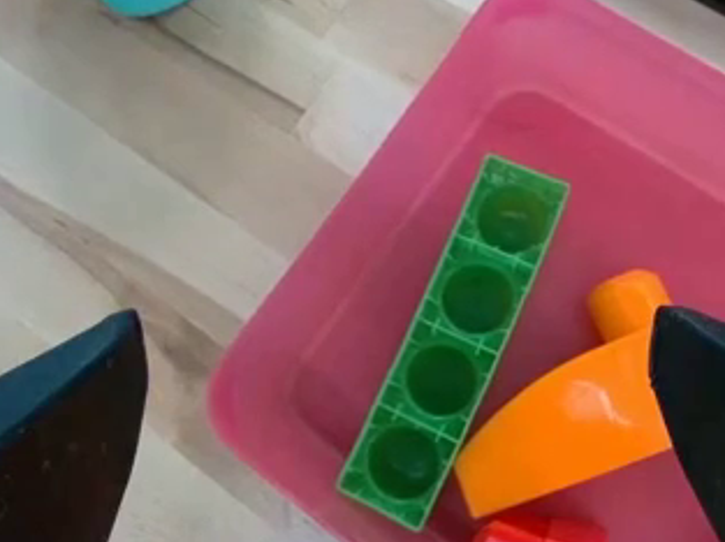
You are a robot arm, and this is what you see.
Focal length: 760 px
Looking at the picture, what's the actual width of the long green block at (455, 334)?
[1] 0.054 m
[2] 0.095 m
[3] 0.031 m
[3] 0.031 m
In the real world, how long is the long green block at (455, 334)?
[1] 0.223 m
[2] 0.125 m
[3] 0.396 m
[2] 0.125 m
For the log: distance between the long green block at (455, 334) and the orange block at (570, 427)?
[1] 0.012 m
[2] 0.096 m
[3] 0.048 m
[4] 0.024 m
[3] 0.048 m
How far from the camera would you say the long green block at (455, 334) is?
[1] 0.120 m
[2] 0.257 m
[2] 0.257 m
